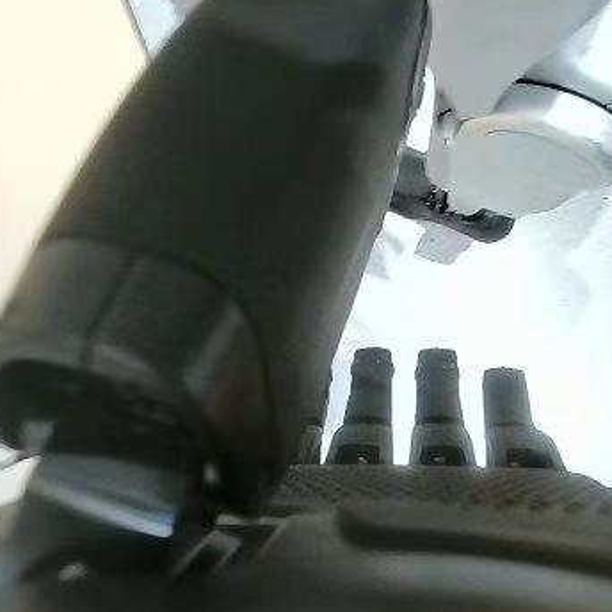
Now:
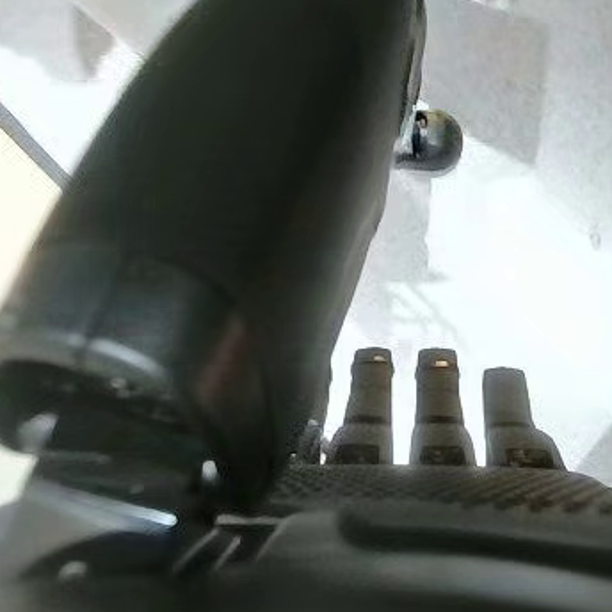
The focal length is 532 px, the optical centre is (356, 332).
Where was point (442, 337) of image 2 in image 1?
hidden
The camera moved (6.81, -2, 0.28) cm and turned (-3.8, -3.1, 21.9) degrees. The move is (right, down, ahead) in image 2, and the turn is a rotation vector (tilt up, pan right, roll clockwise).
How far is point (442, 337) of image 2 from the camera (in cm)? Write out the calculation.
Same point in image 1: hidden, so can't triangulate
Depth by eye ~ 64.0 cm
